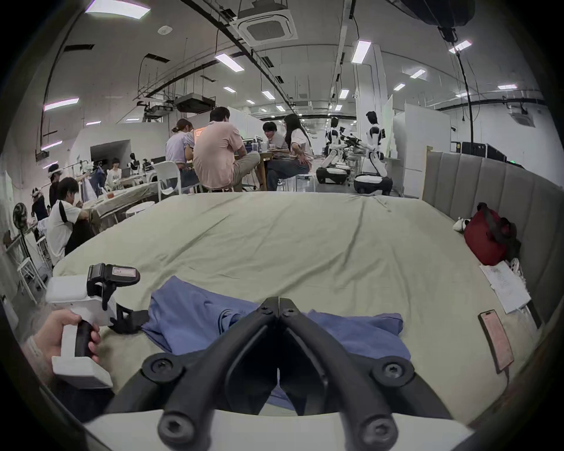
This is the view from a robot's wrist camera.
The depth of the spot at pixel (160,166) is 143.2 cm.
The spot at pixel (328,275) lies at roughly 35.2 cm from the camera.
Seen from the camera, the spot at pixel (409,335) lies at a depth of 18.7 cm.
